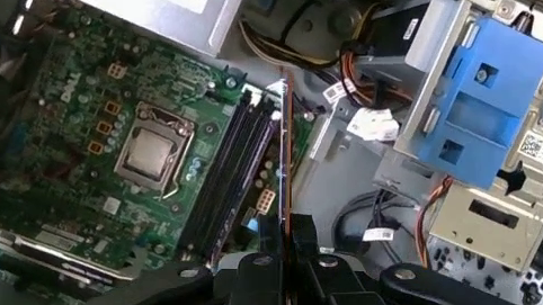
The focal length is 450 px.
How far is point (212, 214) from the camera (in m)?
0.38
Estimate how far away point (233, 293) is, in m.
0.10
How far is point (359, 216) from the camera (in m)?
0.41
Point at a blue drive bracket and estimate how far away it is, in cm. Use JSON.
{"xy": [492, 75], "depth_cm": 23.0}
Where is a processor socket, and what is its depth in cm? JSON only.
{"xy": [150, 160], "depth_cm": 37.6}
